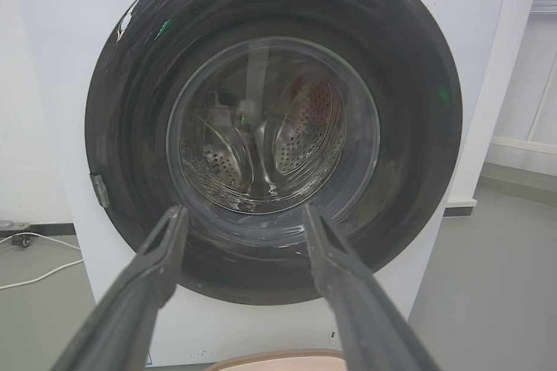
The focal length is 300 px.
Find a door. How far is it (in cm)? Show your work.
Position in the image: (127, 137)
Edge pixels: (85, 146), (459, 146)
Span in pixels = 459 - 85 = 374 px
Physical span ≈ 48.5 cm
Depth = focal length * physical span / span in pixels = 300 * 48.5 / 374 = 38.9 cm
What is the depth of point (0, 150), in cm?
94.7
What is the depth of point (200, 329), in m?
0.561
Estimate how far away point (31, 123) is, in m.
0.920
